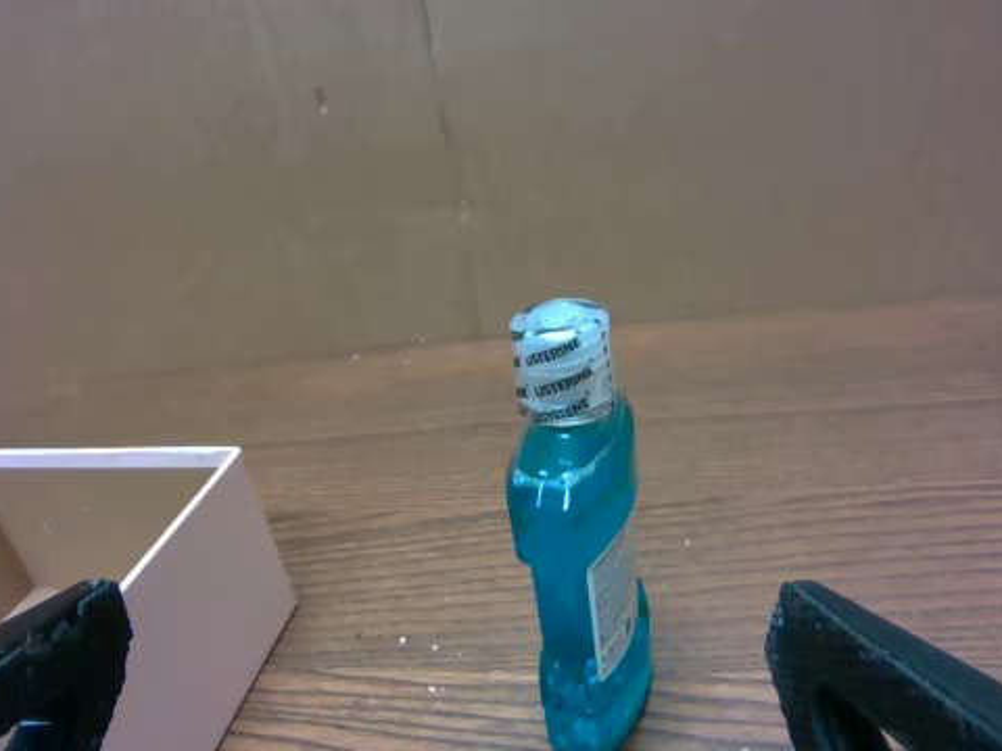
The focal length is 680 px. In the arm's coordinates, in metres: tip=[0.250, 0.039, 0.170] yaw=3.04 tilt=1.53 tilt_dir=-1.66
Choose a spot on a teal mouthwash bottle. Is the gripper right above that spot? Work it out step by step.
Teal mouthwash bottle: at (573, 466)
Going straight down, the gripper lands: below the picture
Gap right in the picture ≈ 0.032 m
Gap up in the picture ≈ 0.103 m
Picture right, in the arm's axes = (cos(yaw), sin(yaw)) = (cos(3.04), sin(3.04)) = (-0.995, 0.101)
Picture up, in the arm's axes = (-sin(yaw), cos(yaw)) = (-0.101, -0.995)
Move = gap right × picture right + gap up × picture up = 0.032 × (-0.995, 0.101) + 0.103 × (-0.101, -0.995) = (-0.042, -0.099) m
Target = tip + move = (0.250, 0.039) + (-0.042, -0.099) = (0.208, -0.060) m
Length of the move = √((-0.042)² + (-0.099)²) = 0.108 m
Lined up (within 0.02 m)? 0.108 ≥ 0.02, so no
